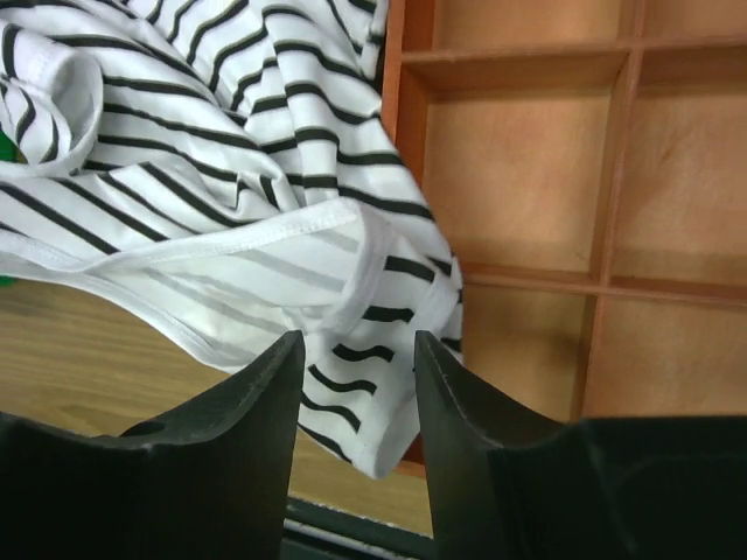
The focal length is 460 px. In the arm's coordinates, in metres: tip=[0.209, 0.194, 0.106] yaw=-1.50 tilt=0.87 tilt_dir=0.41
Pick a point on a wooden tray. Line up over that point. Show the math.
Wooden tray: pixel (569, 133)
Where the gripper would land: (379, 333)
Error right in the picture ≈ 0.064 m
Error up in the picture ≈ 0.081 m
Picture right, in the arm's axes = (cos(yaw), sin(yaw)) = (cos(-1.50), sin(-1.50)) = (0.071, -0.997)
Picture up, in the arm's axes = (-sin(yaw), cos(yaw)) = (0.997, 0.071)
Move = error right × picture right + error up × picture up = 0.064 × (0.071, -0.997) + 0.081 × (0.997, 0.071) = (0.085, -0.058) m
New position = tip + move = (0.209, 0.194) + (0.085, -0.058) = (0.294, 0.136) m
Length of the move = √(0.085² + (-0.058)²) = 0.103 m
Lined up to begin with (within 0.02 m)? 0.103 ≥ 0.02, so no
